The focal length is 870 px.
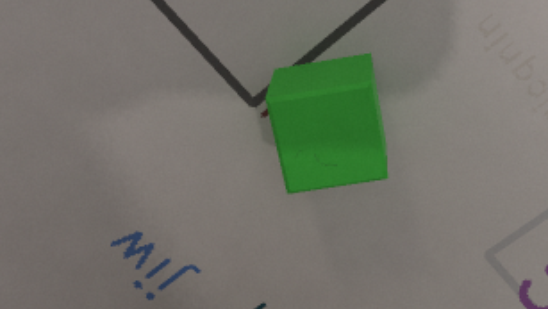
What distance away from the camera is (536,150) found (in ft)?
0.634

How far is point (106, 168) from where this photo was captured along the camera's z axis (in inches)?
8.08

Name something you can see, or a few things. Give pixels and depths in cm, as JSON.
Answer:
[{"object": "cube", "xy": [327, 124], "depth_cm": 17.3}]

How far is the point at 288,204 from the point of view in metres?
0.204

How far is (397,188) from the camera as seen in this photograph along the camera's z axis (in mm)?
200

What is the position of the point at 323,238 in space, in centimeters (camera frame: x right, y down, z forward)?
(1.2, 2.0, 20.7)

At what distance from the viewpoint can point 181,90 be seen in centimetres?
19.6

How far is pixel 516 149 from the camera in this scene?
19.4 centimetres

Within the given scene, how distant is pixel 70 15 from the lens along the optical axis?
0.192 metres

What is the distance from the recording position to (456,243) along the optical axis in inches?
8.04
